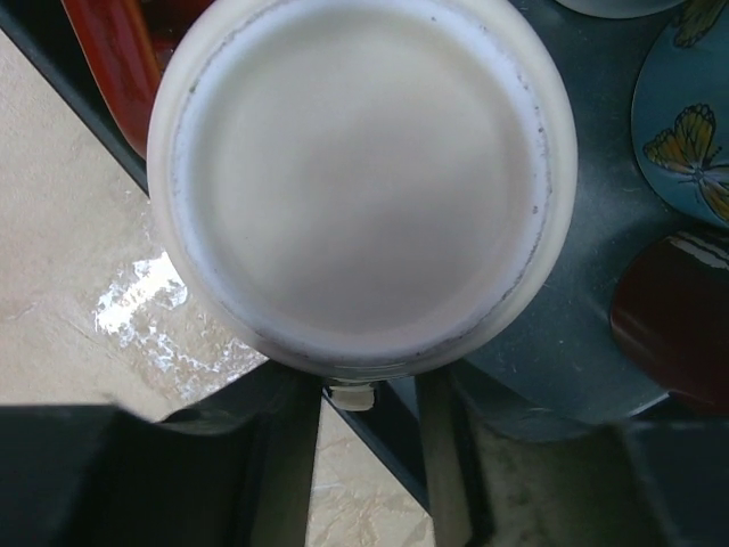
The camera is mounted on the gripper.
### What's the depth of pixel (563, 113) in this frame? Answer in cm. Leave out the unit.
8.1

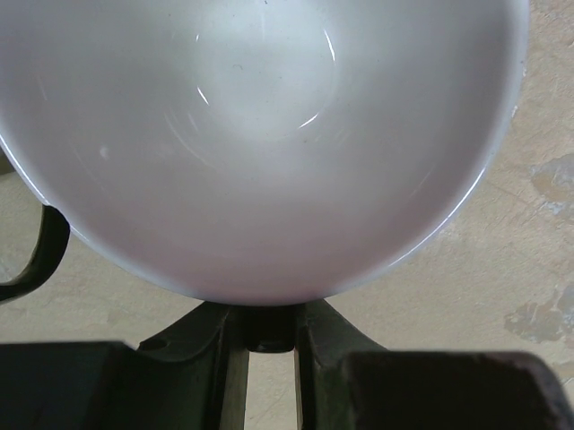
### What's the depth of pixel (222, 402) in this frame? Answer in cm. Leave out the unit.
9.0

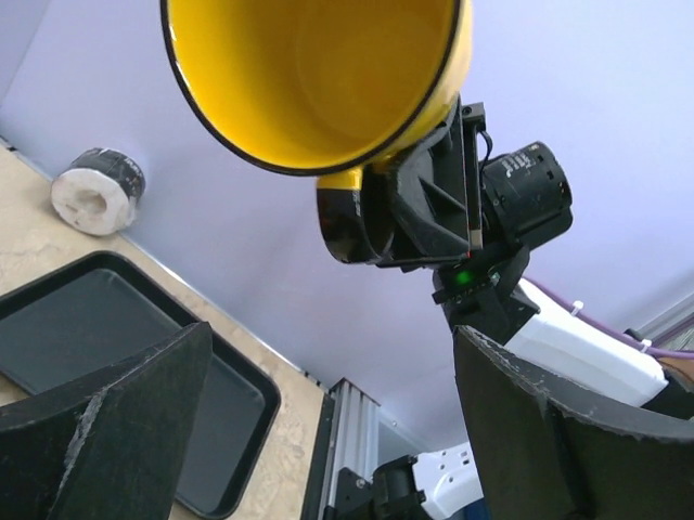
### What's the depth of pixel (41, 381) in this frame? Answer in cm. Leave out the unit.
43.6

